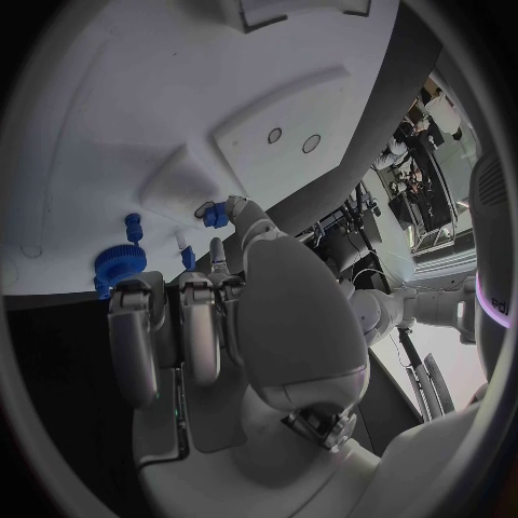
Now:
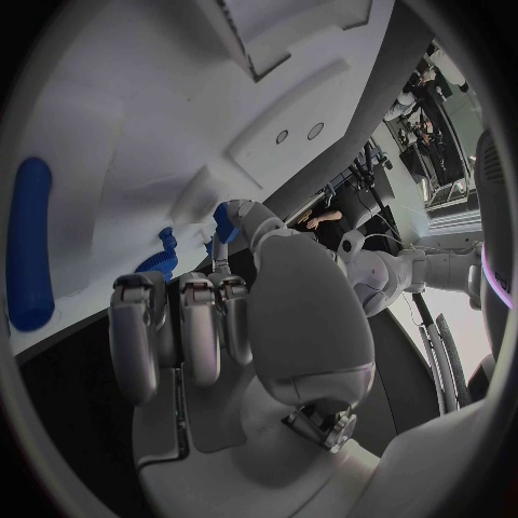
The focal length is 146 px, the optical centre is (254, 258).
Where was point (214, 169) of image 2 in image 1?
[194, 153]
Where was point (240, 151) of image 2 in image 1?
[225, 135]
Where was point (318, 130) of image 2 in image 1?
[315, 143]
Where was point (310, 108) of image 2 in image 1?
[307, 111]
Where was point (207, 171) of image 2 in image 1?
[187, 152]
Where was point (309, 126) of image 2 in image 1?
[304, 135]
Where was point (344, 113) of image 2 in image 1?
[341, 134]
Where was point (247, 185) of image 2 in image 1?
[233, 190]
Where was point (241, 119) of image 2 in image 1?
[230, 98]
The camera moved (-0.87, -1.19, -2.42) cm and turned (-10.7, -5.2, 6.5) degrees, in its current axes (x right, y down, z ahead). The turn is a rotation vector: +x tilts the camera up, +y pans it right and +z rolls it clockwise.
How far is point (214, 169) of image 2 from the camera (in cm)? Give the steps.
Same point in image 1: (194, 153)
Lens distortion: too large to triangulate
Estimated depth ~ 9.7 cm
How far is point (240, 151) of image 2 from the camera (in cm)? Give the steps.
Same point in image 1: (225, 135)
Lens distortion: too large to triangulate
Estimated depth ~ 9.2 cm
